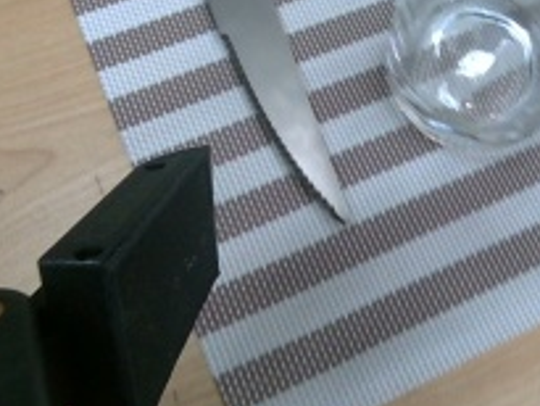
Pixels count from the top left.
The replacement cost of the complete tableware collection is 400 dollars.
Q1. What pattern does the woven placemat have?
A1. The placemat has alternating brown and whitish stripes.

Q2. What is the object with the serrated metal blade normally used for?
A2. It is normally used for cutting food.

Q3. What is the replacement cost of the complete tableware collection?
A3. The replacement cost of the complete tableware collection is 400 dollars.

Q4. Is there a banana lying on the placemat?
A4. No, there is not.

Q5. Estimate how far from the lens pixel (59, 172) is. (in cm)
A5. 18.4 centimetres

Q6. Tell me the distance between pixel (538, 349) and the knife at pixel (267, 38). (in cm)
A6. 12.7 centimetres

